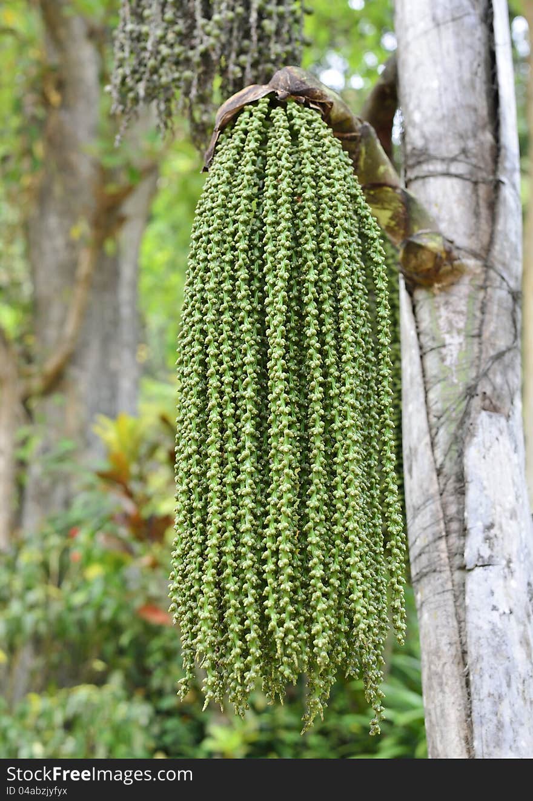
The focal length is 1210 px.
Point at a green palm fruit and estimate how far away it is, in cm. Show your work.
Position in the image: (286, 425)
Endpoints: (281, 107), (305, 723)
Apparent size = √((305 - 281)² + (723 - 107)²) = 616 px
Physical size ≈ 80.0 cm
Depth = focal length · physical size / apparent size = 1210 · 80.0 / 616 = 157.1 cm
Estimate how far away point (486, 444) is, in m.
1.756
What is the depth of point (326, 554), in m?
1.535
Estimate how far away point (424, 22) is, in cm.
199.6
